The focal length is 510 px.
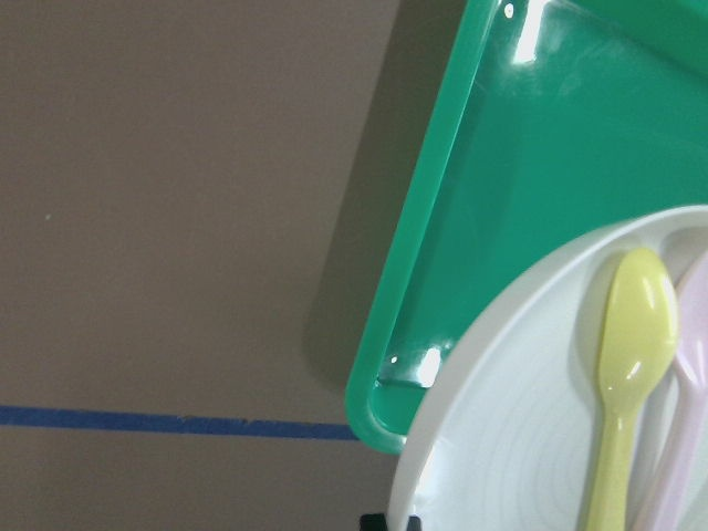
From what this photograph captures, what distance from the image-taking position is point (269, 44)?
0.226m

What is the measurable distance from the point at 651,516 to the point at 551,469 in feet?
0.161

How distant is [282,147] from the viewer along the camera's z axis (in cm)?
24.0

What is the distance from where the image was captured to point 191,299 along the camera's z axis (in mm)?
247

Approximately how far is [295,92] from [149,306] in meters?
0.121

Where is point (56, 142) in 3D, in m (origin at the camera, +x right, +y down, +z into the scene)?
(-0.123, -0.052, 0.212)

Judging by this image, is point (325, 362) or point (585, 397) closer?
point (585, 397)

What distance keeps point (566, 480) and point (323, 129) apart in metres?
0.177

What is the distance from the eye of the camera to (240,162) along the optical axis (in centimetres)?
23.6

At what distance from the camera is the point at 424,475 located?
149 mm

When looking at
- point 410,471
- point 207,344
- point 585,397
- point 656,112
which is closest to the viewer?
point 410,471

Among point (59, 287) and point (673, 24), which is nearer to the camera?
point (59, 287)

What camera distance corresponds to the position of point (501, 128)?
0.271 m

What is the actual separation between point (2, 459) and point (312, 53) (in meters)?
0.239

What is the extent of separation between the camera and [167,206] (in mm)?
232

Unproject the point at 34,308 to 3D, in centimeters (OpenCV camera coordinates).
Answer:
(-14.2, 1.8, 22.8)

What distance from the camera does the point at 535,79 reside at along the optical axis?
26.9 centimetres

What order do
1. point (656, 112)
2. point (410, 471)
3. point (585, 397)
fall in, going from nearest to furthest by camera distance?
point (410, 471)
point (585, 397)
point (656, 112)

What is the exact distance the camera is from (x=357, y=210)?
0.259 m

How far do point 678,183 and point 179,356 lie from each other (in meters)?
0.308

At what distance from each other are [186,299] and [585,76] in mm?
239

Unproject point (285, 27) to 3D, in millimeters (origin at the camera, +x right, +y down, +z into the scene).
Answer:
(-30, -106, 226)

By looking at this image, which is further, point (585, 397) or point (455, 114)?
point (455, 114)
